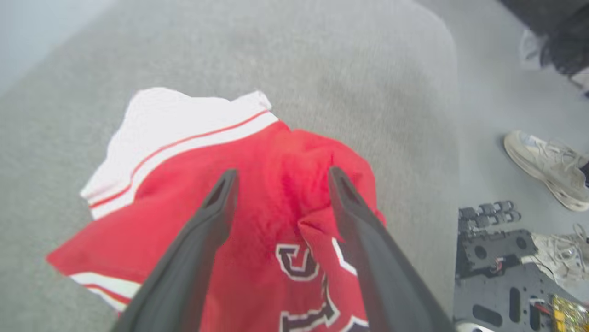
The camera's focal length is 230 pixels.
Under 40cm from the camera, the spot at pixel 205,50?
yep

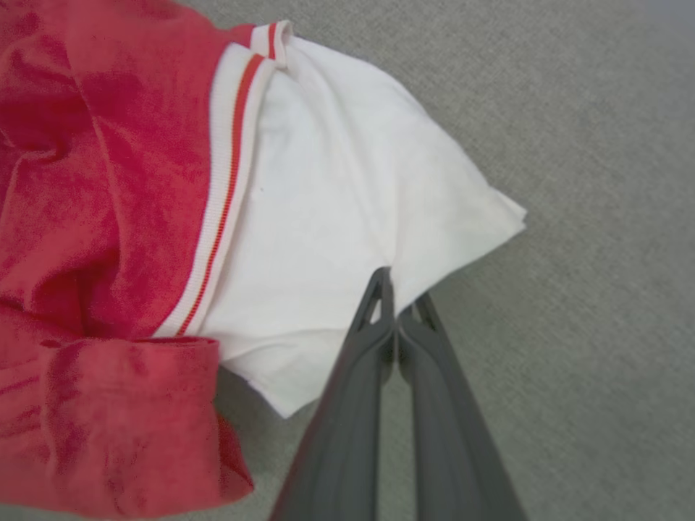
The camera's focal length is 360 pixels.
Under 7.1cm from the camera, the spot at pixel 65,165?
nope

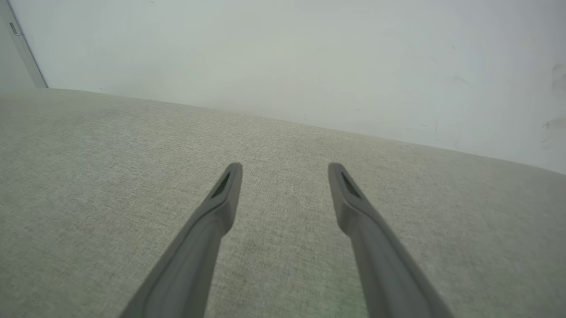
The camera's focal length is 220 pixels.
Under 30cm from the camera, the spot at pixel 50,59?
nope

